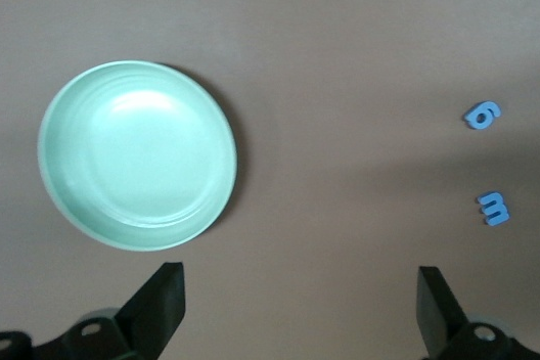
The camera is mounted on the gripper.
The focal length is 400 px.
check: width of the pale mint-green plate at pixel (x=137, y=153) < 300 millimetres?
Yes.

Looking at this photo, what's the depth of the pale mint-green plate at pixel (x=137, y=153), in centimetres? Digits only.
42.4

